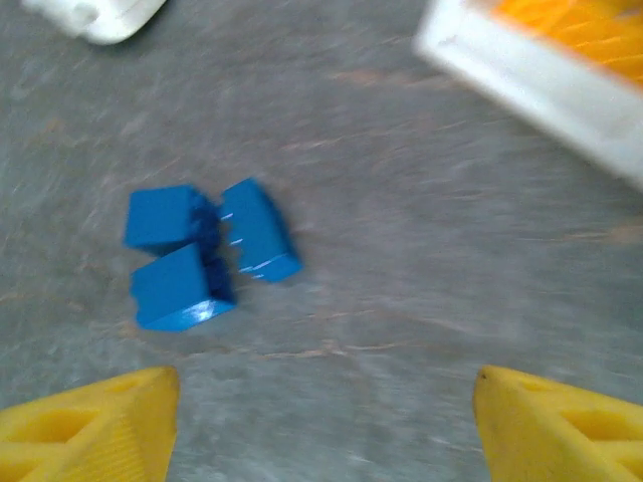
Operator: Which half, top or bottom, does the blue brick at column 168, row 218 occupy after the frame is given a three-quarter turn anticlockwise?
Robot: top
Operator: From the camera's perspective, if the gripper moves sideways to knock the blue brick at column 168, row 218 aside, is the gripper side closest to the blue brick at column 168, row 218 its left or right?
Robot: left
